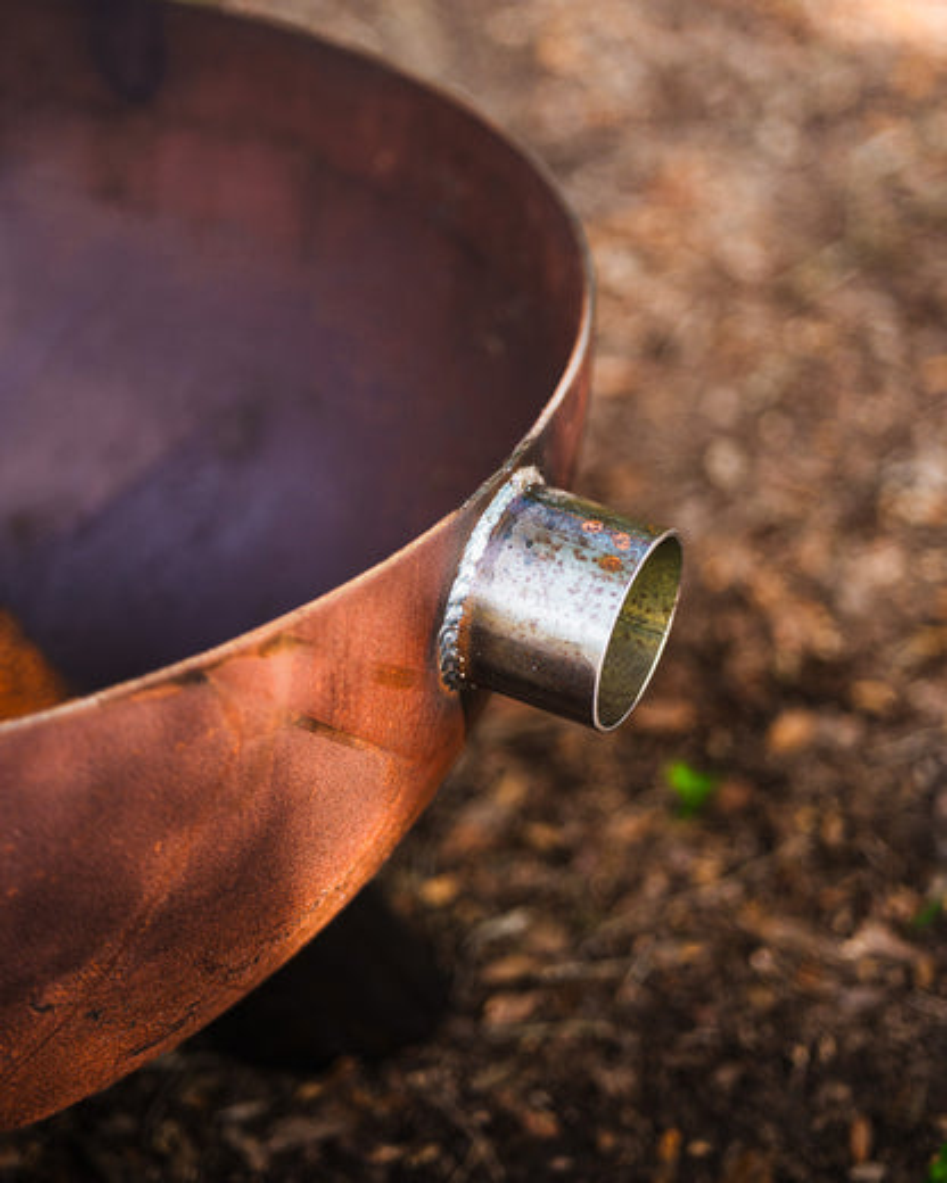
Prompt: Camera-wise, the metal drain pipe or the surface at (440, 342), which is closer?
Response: the metal drain pipe

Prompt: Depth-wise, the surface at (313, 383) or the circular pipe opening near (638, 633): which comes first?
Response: the circular pipe opening near (638, 633)

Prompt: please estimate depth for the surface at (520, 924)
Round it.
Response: 64 cm

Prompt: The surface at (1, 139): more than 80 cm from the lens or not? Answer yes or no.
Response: no

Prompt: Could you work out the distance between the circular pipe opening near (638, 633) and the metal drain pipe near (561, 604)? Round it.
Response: 6 cm

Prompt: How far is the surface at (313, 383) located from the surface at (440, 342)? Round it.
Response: 7 cm

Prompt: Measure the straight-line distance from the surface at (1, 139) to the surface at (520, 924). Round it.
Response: 35 cm

